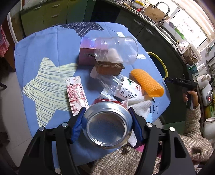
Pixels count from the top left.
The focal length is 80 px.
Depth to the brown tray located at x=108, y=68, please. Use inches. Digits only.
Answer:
7.1
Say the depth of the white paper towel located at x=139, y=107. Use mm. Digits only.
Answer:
188
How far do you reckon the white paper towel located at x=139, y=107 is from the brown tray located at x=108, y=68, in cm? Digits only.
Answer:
11.9
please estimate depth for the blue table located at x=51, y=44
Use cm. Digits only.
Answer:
23.9
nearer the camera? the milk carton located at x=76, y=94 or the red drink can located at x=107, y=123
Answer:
red drink can
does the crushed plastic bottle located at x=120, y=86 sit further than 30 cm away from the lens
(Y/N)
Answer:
N
